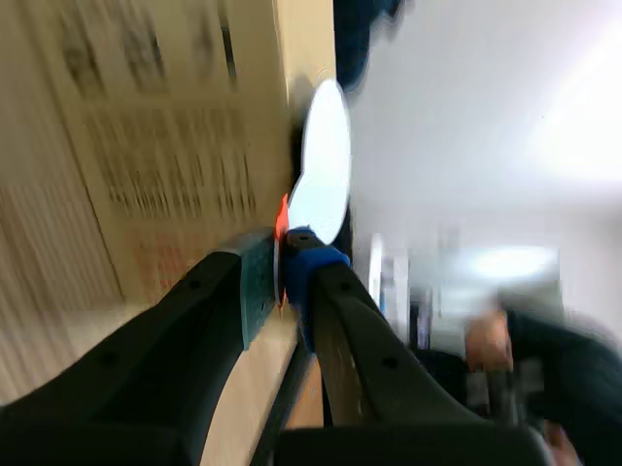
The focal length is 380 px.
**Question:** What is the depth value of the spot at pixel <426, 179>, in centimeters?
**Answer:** I'd say 192 cm.

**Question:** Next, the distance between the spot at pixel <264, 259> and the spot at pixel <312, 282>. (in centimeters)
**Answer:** That's roughly 2 cm.

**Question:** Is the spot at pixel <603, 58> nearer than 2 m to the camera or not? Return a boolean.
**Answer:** true

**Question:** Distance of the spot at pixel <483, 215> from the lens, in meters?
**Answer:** 2.19 m or so.

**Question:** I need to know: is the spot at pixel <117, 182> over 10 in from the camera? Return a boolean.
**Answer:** false

